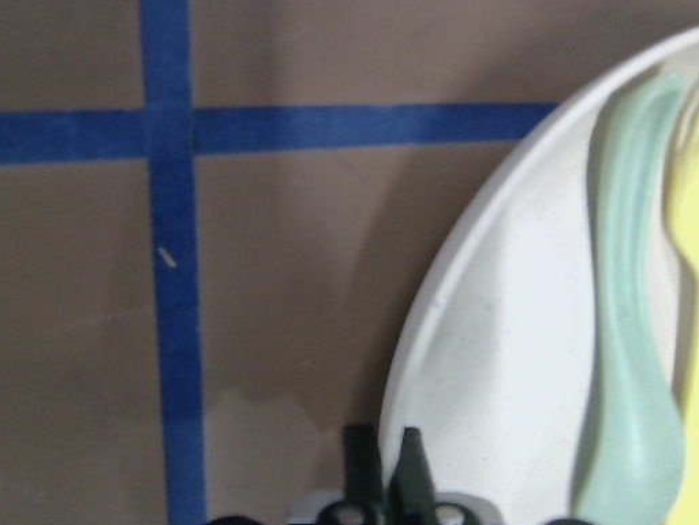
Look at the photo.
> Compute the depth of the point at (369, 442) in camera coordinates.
Roughly 13.8 cm.
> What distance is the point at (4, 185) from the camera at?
Roughly 12.8 cm.
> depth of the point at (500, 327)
Roughly 18.1 cm.
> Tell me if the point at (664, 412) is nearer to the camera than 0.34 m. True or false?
True.
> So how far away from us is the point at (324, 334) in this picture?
Roughly 17.4 cm.
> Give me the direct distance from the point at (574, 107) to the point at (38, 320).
Roughly 13.6 cm.
